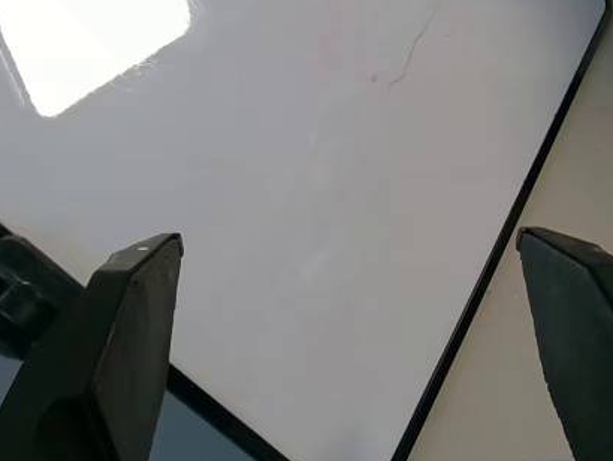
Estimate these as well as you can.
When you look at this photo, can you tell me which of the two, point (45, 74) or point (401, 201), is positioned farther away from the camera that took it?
Point (401, 201), I'd say.
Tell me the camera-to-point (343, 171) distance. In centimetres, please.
Maybe 11.4 cm.
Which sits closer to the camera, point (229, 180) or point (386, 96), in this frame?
Point (229, 180), it seems.
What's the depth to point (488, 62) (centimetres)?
That's 14.7 cm.
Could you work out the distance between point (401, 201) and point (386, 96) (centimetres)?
Best guess: 2.3 cm.
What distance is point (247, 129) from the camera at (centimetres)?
It's roughly 10.5 cm from the lens.
